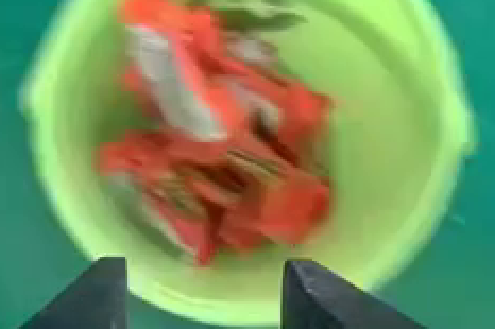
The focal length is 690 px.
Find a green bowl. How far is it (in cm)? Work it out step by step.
Position in the image: (413, 206)
Opposite edges: (43, 191), (447, 39)
Size in the image = √((447 - 43)² + (191 - 39)²) = 432 px
Physical size ≈ 15.1 cm
Distance = focal length × physical size / size in the image = 690 × 15.1 / 432 = 24.1 cm
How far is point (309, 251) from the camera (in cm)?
30.6
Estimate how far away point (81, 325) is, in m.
0.081
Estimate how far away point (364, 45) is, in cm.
28.2
